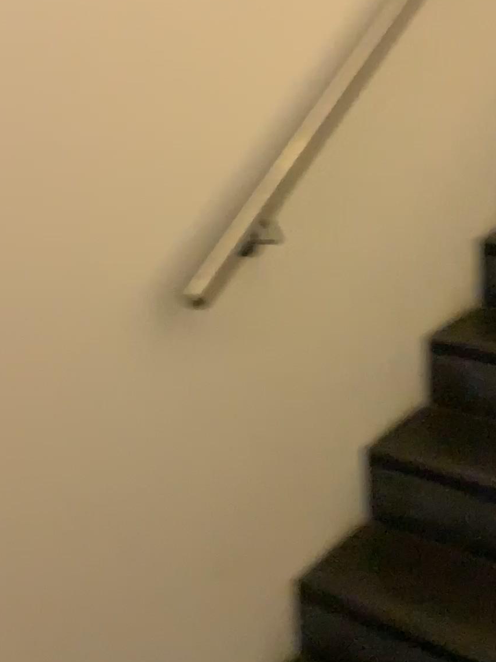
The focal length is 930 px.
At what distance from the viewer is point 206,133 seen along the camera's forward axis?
1429mm

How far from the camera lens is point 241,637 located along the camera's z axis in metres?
1.75

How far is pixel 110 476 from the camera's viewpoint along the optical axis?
1.40 m

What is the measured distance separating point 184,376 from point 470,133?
106 cm

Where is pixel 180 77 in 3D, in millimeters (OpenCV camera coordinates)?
(-100, -376, 1363)

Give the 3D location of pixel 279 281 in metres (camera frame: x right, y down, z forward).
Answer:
(0.06, -0.09, 1.65)

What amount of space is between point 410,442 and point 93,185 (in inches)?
40.1

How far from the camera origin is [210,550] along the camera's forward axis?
5.35 ft

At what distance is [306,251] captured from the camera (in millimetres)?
1702

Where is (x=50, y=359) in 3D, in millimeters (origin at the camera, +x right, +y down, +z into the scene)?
(-267, 38, 1268)

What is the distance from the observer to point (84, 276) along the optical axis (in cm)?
129

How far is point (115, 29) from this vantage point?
4.09ft

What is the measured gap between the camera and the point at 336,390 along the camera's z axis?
1866 millimetres

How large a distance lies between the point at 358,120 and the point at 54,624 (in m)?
1.04

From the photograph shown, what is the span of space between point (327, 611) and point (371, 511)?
0.26 m

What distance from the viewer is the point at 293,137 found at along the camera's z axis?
4.96ft
